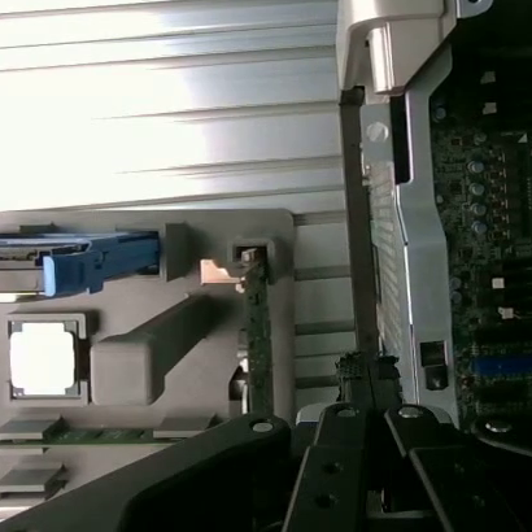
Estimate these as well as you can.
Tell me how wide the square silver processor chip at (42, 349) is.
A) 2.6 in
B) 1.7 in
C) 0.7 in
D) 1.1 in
B
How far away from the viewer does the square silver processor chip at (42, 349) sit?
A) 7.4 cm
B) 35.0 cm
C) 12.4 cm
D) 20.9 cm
B
